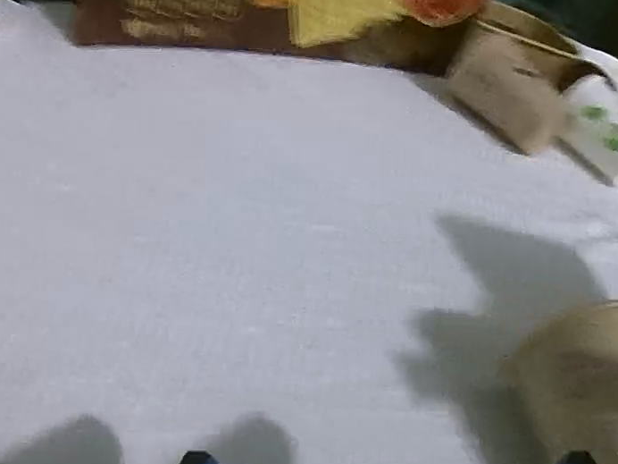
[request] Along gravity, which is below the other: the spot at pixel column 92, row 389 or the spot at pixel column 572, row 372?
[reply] The spot at pixel column 92, row 389.
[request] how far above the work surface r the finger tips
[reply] Approximately 2.4 in.
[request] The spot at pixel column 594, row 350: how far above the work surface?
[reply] Approximately 2.3 in.
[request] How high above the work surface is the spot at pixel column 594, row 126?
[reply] Approximately 1.6 in.
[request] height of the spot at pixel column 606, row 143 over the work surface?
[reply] Approximately 1.4 in.
